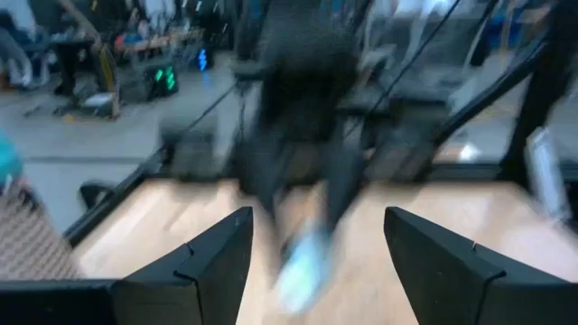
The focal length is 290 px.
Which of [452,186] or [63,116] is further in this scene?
[63,116]

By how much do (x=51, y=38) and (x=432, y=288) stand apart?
497.1 centimetres

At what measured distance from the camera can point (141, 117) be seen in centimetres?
370.5

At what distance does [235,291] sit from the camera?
0.084m

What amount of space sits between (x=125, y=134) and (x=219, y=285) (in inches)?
145.10

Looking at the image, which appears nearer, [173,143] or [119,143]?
[173,143]

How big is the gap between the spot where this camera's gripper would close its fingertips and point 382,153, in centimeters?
10.9

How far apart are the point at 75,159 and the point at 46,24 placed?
2.172 meters

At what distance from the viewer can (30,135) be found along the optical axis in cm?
327.0

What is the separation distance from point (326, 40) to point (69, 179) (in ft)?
9.443

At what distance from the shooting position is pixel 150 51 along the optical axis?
4.617 m

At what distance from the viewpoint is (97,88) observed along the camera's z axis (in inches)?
163.28

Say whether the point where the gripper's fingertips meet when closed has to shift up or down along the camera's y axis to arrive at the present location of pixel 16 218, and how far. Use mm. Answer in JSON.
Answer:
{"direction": "down", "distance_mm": 24}

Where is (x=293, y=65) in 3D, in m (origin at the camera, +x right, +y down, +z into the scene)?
(0.002, -0.061, 0.178)

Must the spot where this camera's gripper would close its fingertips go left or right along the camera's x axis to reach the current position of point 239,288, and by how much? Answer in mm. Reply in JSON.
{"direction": "left", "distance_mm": 26}

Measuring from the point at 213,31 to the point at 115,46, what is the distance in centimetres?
189.6

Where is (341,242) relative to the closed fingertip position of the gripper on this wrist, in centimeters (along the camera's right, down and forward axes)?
(6.2, 9.1, 30.9)

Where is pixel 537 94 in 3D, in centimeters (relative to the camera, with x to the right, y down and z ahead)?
(39.9, -11.5, 46.8)

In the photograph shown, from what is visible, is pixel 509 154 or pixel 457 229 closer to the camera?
pixel 457 229

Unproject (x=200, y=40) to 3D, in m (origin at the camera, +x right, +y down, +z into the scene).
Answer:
(-1.660, -2.301, 5.338)

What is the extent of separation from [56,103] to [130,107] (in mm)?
1008

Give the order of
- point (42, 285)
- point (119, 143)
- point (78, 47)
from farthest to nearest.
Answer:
point (78, 47) → point (119, 143) → point (42, 285)

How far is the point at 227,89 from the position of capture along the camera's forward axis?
477.4cm

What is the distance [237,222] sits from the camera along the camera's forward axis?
0.089 m

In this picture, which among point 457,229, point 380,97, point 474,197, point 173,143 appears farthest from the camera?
point 380,97

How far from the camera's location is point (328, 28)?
0.573ft

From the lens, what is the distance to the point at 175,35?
16.387 ft
